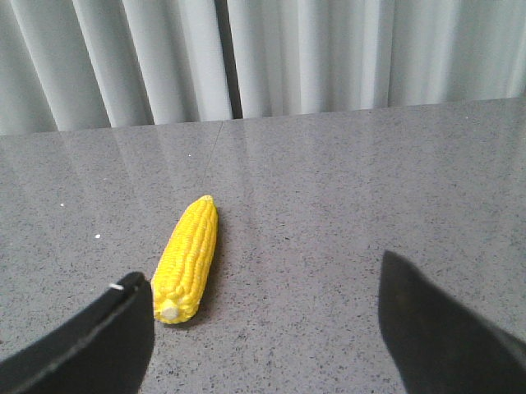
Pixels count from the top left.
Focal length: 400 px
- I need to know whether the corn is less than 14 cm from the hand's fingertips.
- no
